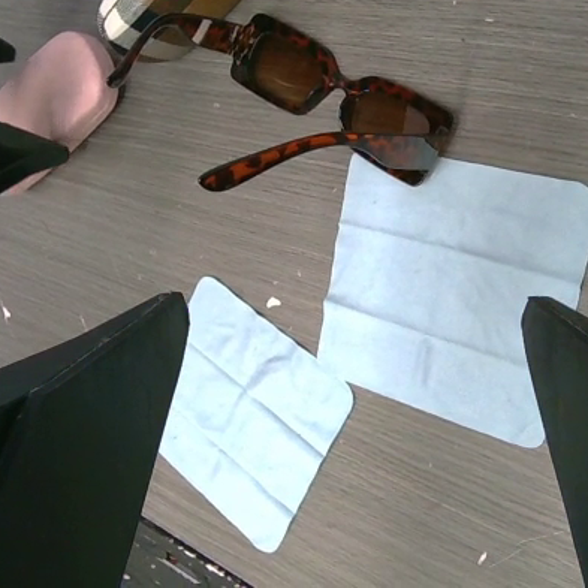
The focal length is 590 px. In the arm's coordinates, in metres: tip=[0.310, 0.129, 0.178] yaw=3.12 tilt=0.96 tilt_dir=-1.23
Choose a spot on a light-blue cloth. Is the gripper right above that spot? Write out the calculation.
Light-blue cloth: at (440, 259)
Where the gripper would land: (506, 270)
Offset right in the picture: about -0.035 m
Offset up in the picture: about 0.005 m
Picture right, in the arm's axes = (cos(yaw), sin(yaw)) = (cos(3.12), sin(3.12)) = (-1.000, 0.022)
Picture up, in the arm's axes = (-sin(yaw), cos(yaw)) = (-0.022, -1.000)
Move = offset right * picture right + offset up * picture up = -0.035 * (-1.000, 0.022) + 0.005 * (-0.022, -1.000) = (0.035, -0.006) m
New position = tip + move = (0.310, 0.129) + (0.035, -0.006) = (0.345, 0.123) m
Length of the move = sqrt(0.035^2 + (-0.006)^2) = 0.036 m
Lined up (within 0.02 m)? 0.036 >= 0.02, so no
